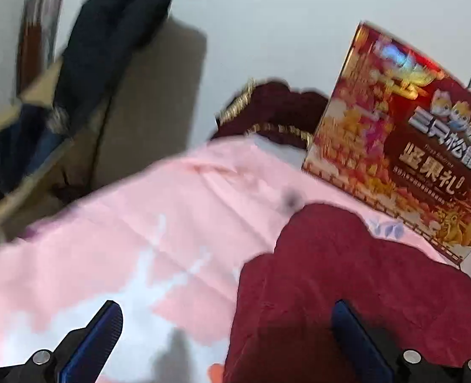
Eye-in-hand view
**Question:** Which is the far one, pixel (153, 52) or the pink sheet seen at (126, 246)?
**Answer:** pixel (153, 52)

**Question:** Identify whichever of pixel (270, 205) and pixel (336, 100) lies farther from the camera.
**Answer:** pixel (336, 100)

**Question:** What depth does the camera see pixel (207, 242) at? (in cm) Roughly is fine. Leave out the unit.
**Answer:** 23

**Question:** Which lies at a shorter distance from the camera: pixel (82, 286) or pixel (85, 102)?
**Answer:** pixel (82, 286)

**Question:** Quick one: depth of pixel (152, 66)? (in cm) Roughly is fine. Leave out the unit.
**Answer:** 76

